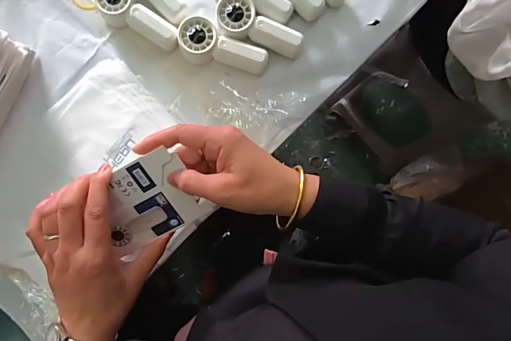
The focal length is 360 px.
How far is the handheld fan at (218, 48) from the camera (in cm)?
43.7
